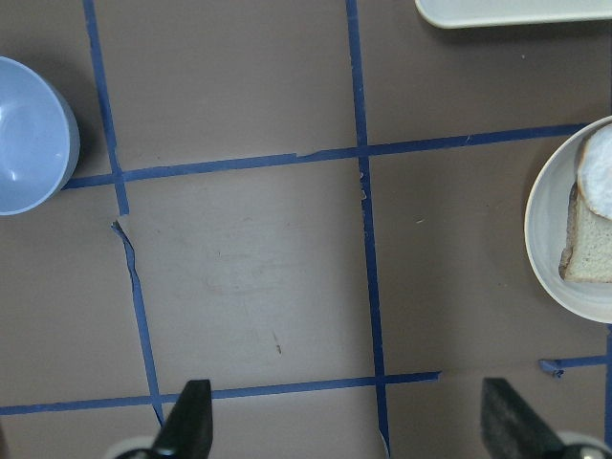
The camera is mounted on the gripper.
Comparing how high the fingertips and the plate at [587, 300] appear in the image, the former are lower.
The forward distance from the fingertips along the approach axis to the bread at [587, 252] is 26.7 cm.
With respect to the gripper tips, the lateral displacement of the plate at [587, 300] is 26.1 cm to the right.
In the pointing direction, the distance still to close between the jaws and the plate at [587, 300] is 27.5 cm.
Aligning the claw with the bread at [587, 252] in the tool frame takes 25.2 cm to the right and 0.7 cm up.
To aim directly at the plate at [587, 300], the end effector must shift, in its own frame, down.
